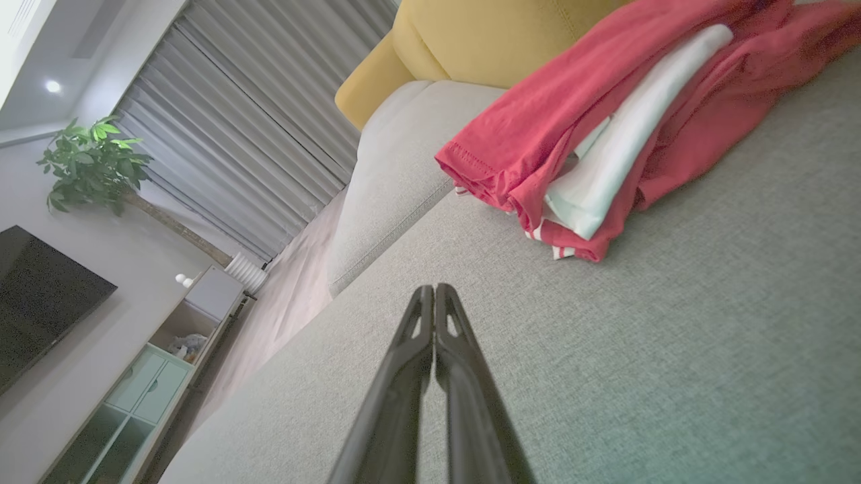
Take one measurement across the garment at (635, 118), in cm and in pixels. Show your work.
Real size ≈ 12.2 cm
Opposite edges: (561, 223), (694, 35)
Size in pixels = √((694 − 561)² + (223 − 35)²) = 230 px
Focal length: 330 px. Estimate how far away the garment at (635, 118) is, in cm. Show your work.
Depth = focal length × real size / size in pixels = 330 × 12.2 / 230 = 17.5 cm
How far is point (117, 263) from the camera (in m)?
2.54
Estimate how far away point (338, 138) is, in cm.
345.9
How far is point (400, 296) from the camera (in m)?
0.30
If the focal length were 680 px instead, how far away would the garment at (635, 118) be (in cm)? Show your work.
Depth = focal length × real size / size in pixels = 680 × 12.2 / 230 = 36.1 cm
